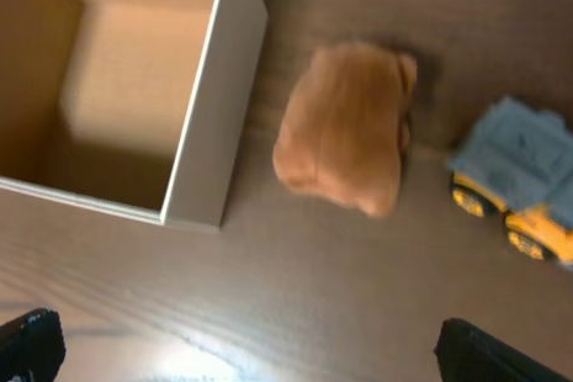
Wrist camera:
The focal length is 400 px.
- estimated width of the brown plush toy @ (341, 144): 7.8 cm.
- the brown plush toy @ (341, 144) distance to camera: 23.0 cm.
